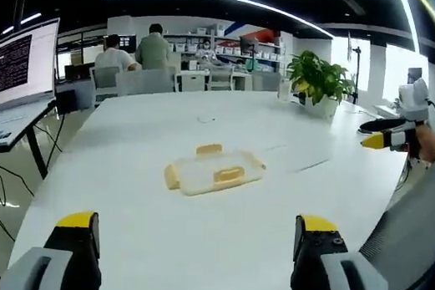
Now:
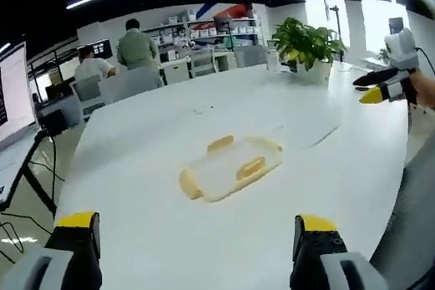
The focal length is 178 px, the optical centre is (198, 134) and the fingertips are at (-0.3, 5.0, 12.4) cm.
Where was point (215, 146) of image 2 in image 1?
[204, 150]
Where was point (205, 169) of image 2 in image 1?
[188, 167]
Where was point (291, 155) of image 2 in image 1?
[274, 174]
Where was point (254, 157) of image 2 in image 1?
[233, 165]
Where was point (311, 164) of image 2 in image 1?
[290, 185]
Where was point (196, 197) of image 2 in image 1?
[174, 188]
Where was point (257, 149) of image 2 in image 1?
[242, 161]
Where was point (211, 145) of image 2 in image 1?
[200, 148]
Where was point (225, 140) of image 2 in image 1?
[213, 147]
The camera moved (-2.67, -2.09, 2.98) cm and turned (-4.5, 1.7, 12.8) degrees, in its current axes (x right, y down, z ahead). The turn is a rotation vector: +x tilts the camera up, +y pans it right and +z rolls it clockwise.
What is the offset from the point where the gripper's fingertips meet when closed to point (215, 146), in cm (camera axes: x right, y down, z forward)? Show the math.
Same point in image 1: (204, 150)
Lens distortion: small
Corrected for the turn = (204, 150) rotated by (4.5, -1.7, -12.8) degrees = (201, 135)
Parallax in x = 201 - 215 = -14 px
Pixels from centre = 201 - 198 = 3 px
Depth = (focal length * move right - pixels from centre * move ahead) / parallax = (178 * (-2.67) - 3 * 2.98) / (-14) = (-475.26 - 8.94) / (-14) = -484.2 / (-14) = 34.6 cm
Right of the camera = (x - centre x) * depth / focal length = (215 - 198) * 34.6 / 178 = 3.3 cm
Down from the camera = (y - centre y) * depth / focal length = (146 - 134) * 34.6 / 178 = 2.3 cm
From the fingertips = (right, down, depth) - fingertips = (3.3, 2.3, 34.6) - (-0.3, 5.0, 12.4) = (3.6, -2.7, 22.2) cm
Between the fingers? no
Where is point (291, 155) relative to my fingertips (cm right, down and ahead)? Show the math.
Same point in image 1: (274, 174)
Lens distortion: too large to triangulate
Depth ≈ 31.6 cm
Right of the camera ≈ 18.6 cm
Down from the camera ≈ 4.1 cm
From the fingertips = (right, down, depth) - fingertips = (18.6, 4.1, 31.6) - (-0.3, 5.0, 12.4) = (18.9, -0.9, 19.2) cm
Between the fingers? no
